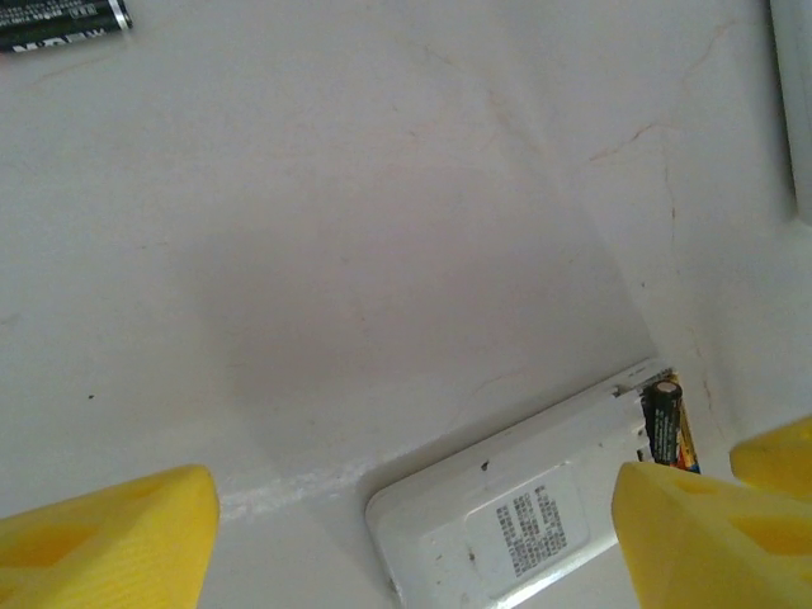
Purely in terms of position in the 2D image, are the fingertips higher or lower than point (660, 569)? Higher.
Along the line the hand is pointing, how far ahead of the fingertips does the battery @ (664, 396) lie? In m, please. ~0.077 metres.
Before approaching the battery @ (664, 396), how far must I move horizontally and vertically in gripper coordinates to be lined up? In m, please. Right 0.090 metres, then down 0.035 metres.
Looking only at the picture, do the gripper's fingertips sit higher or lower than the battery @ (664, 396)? Lower.
